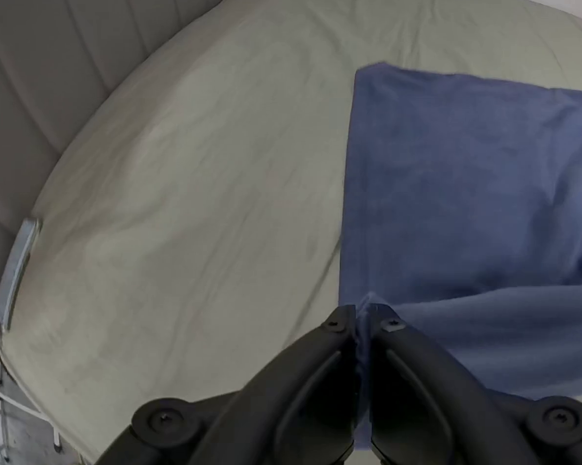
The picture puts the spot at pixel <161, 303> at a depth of 218mm.
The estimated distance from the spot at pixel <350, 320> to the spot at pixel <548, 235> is 196mm.
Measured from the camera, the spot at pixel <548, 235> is 160mm away.
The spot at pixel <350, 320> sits 100mm from the camera.
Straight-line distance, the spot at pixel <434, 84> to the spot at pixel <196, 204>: 306mm.
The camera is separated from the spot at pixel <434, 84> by 277mm.
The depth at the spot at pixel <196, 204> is 259mm.
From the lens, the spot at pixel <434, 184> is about 214mm away.
